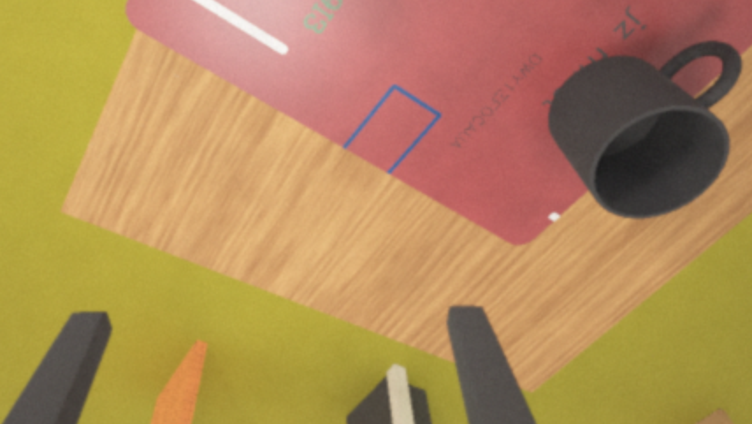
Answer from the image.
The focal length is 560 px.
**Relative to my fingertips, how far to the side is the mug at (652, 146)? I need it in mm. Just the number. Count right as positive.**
+255

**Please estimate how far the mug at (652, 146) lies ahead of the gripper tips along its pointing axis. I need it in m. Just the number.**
0.27

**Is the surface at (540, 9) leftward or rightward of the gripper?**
right

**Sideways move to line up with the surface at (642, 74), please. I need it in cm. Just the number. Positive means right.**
+22

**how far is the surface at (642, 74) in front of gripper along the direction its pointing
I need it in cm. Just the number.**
26

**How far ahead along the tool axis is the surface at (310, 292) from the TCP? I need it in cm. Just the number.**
28

